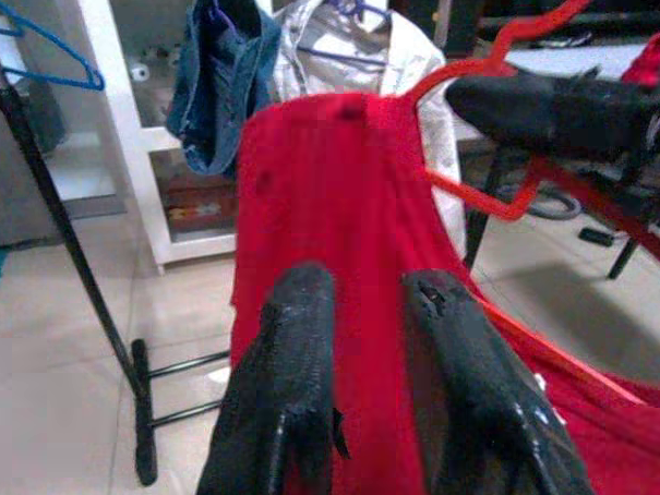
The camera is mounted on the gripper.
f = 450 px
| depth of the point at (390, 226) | 229 mm |
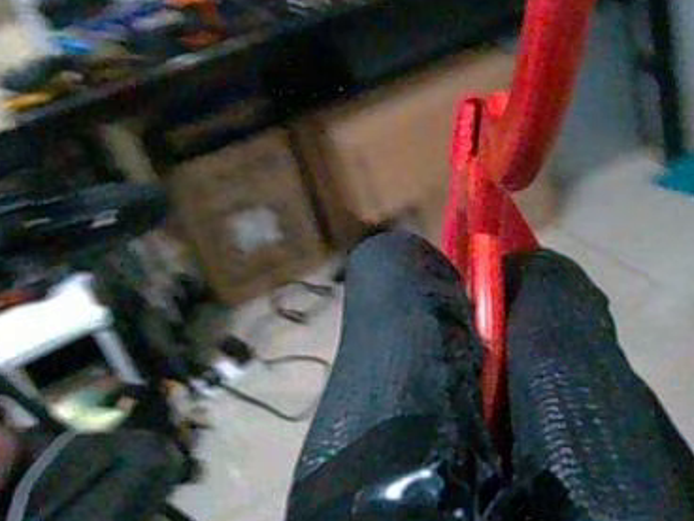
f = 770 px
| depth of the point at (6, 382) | 1047 mm |
